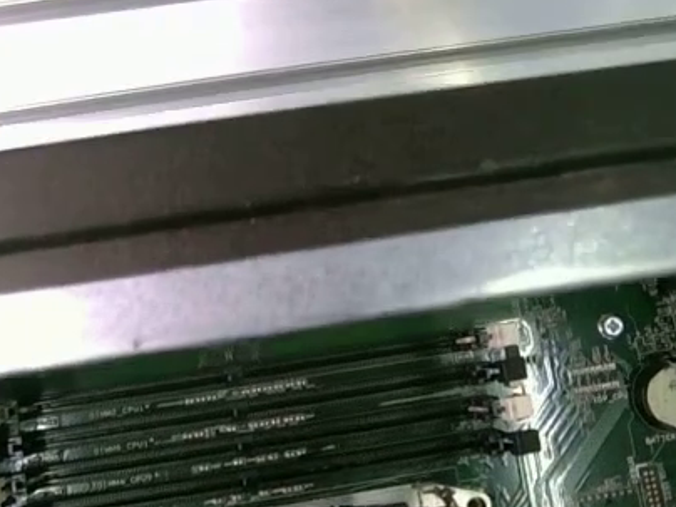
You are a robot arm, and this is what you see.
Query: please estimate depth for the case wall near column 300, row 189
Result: 5.5 centimetres
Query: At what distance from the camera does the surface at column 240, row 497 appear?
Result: 19.2 centimetres
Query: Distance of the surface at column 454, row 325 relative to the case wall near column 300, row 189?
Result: 15.7 centimetres
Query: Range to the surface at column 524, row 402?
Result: 18.8 centimetres
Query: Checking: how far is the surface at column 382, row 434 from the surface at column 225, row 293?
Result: 15.4 centimetres
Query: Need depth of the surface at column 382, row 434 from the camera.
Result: 19.8 centimetres
